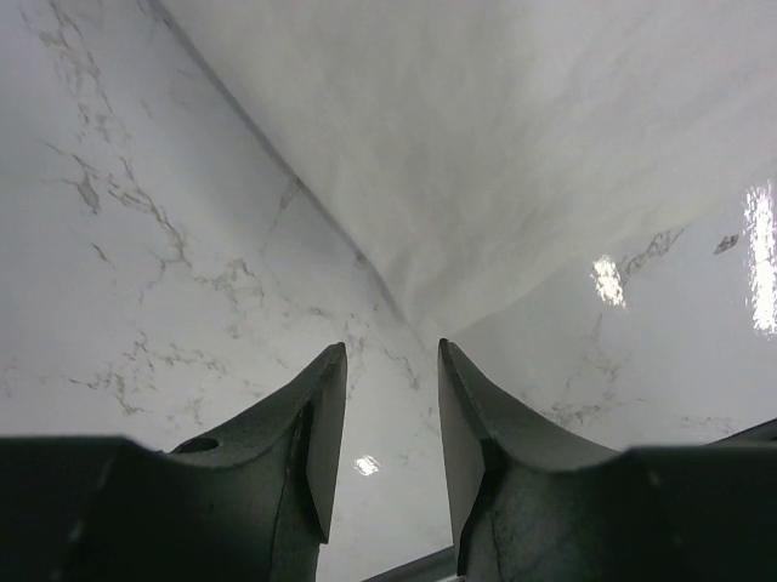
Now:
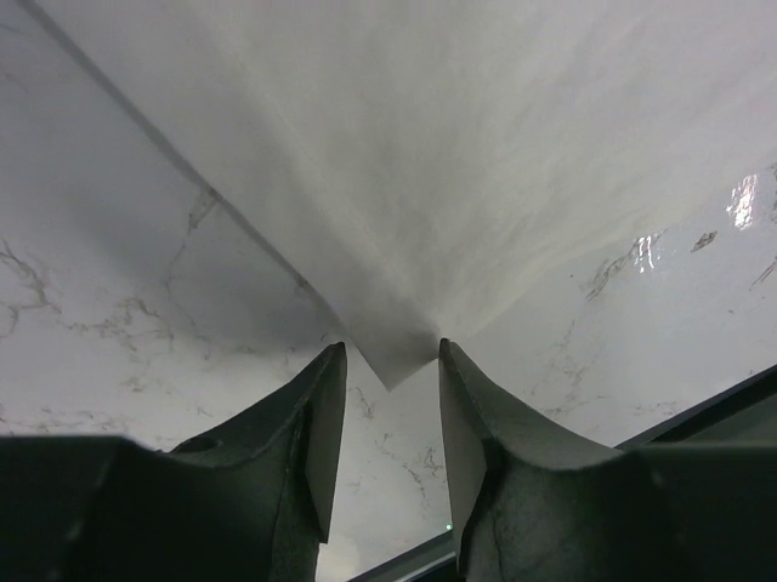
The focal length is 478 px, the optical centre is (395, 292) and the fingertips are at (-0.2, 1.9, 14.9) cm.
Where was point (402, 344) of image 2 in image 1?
[440, 315]
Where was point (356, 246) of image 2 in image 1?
[400, 228]
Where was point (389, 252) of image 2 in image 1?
[425, 233]
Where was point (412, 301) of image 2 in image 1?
[446, 277]
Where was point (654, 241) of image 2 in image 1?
[673, 240]
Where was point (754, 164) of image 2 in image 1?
[758, 170]
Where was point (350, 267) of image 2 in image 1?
[395, 245]
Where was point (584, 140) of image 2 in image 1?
[586, 145]
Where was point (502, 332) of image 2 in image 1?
[531, 317]
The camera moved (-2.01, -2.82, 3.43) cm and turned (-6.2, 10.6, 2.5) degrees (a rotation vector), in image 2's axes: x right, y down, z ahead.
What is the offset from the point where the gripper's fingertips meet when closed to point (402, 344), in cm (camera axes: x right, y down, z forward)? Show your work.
Match in image 1: (440, 315)
Lens distortion: small
With the camera's turn undone = (440, 315) rotated by (6.2, -10.6, -2.5) degrees = (351, 263)
Disparity in y = 263 - 344 = -81 px
Pixels from centre = 263 - 292 = -29 px
Depth = (focal length * move down - pixels from centre * move ahead) / disparity = (478 * (-2.82) - (-29) * 3.43) / (-81) = (-1347.96 - (-99.47)) / (-81) = -1248.49 / (-81) = 15.4 cm
Right of the camera = (x - centre x) * depth / focal length = (402 - 395) * 15.4 / 478 = 0.2 cm
Down from the camera = (y - centre y) * depth / focal length = (344 - 292) * 15.4 / 478 = 1.7 cm
Offset = (right, down, depth) - fingertips = (0.2, 1.7, 15.4) - (-0.2, 1.9, 14.9) = (0.4, -0.2, 0.5) cm
Would the fingertips close on that exact spot? yes
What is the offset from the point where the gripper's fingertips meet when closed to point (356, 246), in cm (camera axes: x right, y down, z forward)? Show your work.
Match in image 1: (400, 228)
Lens distortion: small
With the camera's turn undone = (400, 228) rotated by (6.2, -10.6, -2.5) degrees = (306, 175)
Disparity in y = 175 - 246 = -71 px
Pixels from centre = 175 - 292 = -117 px
Depth = (focal length * move down - pixels from centre * move ahead) / disparity = (478 * (-2.82) - (-117) * 3.43) / (-71) = (-1347.96 - (-401.31)) / (-71) = -946.65 / (-71) = 13.3 cm
Right of the camera = (x - centre x) * depth / focal length = (356 - 395) * 13.3 / 478 = -1.1 cm
Down from the camera = (y - centre y) * depth / focal length = (246 - 292) * 13.3 / 478 = -1.3 cm
Offset = (right, down, depth) - fingertips = (-1.1, -1.3, 13.3) - (-0.2, 1.9, 14.9) = (-0.9, -3.2, -1.6) cm
Would the fingertips close on that exact spot? no
